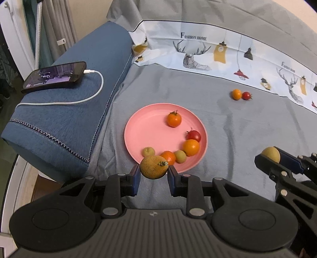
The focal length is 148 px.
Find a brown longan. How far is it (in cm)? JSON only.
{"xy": [154, 167], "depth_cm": 13.5}
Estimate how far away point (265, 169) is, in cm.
12.7
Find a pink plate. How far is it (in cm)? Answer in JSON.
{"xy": [142, 127], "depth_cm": 37.0}
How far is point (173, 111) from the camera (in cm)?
37.0
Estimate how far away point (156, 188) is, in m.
0.29
